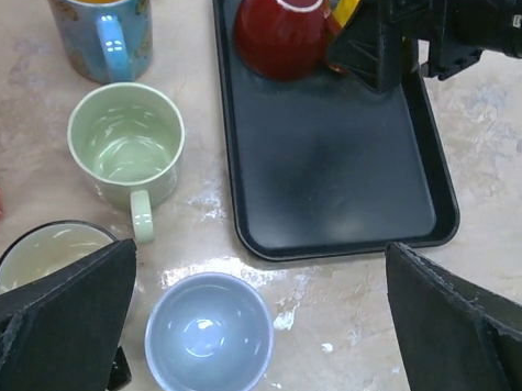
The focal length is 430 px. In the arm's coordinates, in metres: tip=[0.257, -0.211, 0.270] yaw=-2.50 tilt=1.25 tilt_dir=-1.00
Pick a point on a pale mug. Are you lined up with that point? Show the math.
Pale mug: pixel (208, 337)
Going straight down, the gripper lands at: (209, 315)
Offset right in the image ≈ 0.001 m
Offset up in the image ≈ -0.017 m
Image right, in the arm's axes = (cos(yaw), sin(yaw)) = (cos(-2.50), sin(-2.50)) = (-0.801, -0.598)
Image up, in the arm's axes = (-sin(yaw), cos(yaw)) = (0.598, -0.801)
Move = offset right × image right + offset up × image up = 0.001 × (-0.801, -0.598) + (-0.017) × (0.598, -0.801) = (-0.011, 0.013) m
Target = tip + move = (0.257, -0.211) + (-0.011, 0.013) = (0.246, -0.198) m
Distance to move = √((-0.011)² + 0.013²) = 0.017 m
Lined up (within 0.02 m)? 0.017 < 0.02, so yes
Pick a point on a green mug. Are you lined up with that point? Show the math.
Green mug: pixel (125, 129)
Going straight down, the gripper lands at: (209, 315)
Offset right in the image ≈ -0.086 m
Offset up in the image ≈ 0.160 m
Image right, in the arm's axes = (cos(yaw), sin(yaw)) = (cos(-2.50), sin(-2.50)) = (-0.801, -0.598)
Image up, in the arm's axes = (-sin(yaw), cos(yaw)) = (0.598, -0.801)
Move = offset right × image right + offset up × image up = -0.086 × (-0.801, -0.598) + 0.160 × (0.598, -0.801) = (0.165, -0.077) m
Target = tip + move = (0.257, -0.211) + (0.165, -0.077) = (0.422, -0.288) m
Distance to move = √(0.165² + (-0.077)²) = 0.182 m
Lined up (within 0.02 m)? 0.182 ≥ 0.02, so no
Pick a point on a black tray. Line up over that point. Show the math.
Black tray: pixel (337, 165)
Going straight down, the gripper lands at: (209, 315)
Offset right in the image ≈ 0.129 m
Offset up in the image ≈ 0.162 m
Image right, in the arm's axes = (cos(yaw), sin(yaw)) = (cos(-2.50), sin(-2.50)) = (-0.801, -0.598)
Image up, in the arm's axes = (-sin(yaw), cos(yaw)) = (0.598, -0.801)
Move = offset right × image right + offset up × image up = 0.129 × (-0.801, -0.598) + 0.162 × (0.598, -0.801) = (-0.006, -0.207) m
Target = tip + move = (0.257, -0.211) + (-0.006, -0.207) = (0.251, -0.418) m
Distance to move = √((-0.006)² + (-0.207)²) = 0.207 m
Lined up already (within 0.02 m)? 0.207 ≥ 0.02, so no
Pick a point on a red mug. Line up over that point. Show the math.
Red mug: pixel (284, 24)
Going straight down, the gripper lands at: (209, 315)
Offset right in the image ≈ 0.052 m
Offset up in the image ≈ 0.276 m
Image right, in the arm's axes = (cos(yaw), sin(yaw)) = (cos(-2.50), sin(-2.50)) = (-0.801, -0.598)
Image up, in the arm's axes = (-sin(yaw), cos(yaw)) = (0.598, -0.801)
Move = offset right × image right + offset up × image up = 0.052 × (-0.801, -0.598) + 0.276 × (0.598, -0.801) = (0.123, -0.252) m
Target = tip + move = (0.257, -0.211) + (0.123, -0.252) = (0.380, -0.463) m
Distance to move = √(0.123² + (-0.252)²) = 0.280 m
Lined up already (within 0.02 m)? 0.280 ≥ 0.02, so no
